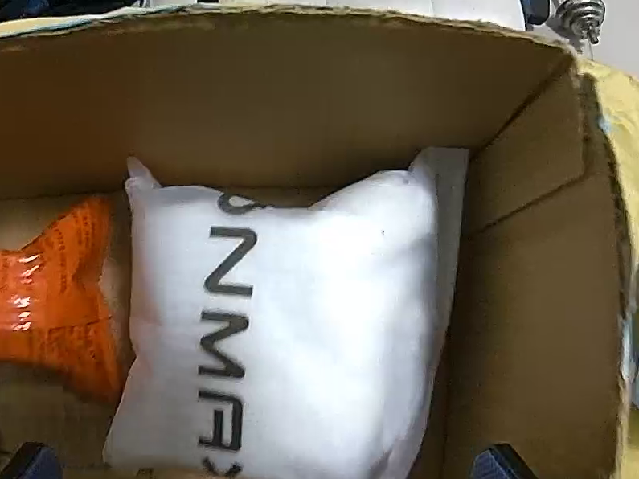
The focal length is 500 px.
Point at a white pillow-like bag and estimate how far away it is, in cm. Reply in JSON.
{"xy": [285, 324], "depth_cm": 12.6}
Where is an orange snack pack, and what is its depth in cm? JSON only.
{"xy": [20, 292], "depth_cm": 15.7}
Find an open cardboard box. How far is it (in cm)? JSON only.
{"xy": [189, 83], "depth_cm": 11.3}
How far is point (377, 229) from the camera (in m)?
0.129
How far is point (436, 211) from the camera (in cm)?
13.8
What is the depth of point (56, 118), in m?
0.127
